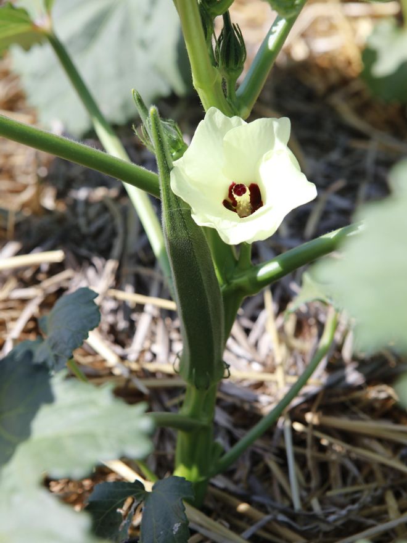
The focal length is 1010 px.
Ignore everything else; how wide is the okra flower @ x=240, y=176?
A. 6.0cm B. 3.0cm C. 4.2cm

A

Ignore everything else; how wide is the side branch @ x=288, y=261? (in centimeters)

1.0cm

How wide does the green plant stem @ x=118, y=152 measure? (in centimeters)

0.8cm

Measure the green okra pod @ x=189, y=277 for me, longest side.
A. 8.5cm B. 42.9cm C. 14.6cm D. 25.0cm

C

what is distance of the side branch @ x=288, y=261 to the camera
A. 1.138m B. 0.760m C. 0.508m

C

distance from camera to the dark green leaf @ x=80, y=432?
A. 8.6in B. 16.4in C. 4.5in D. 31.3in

B

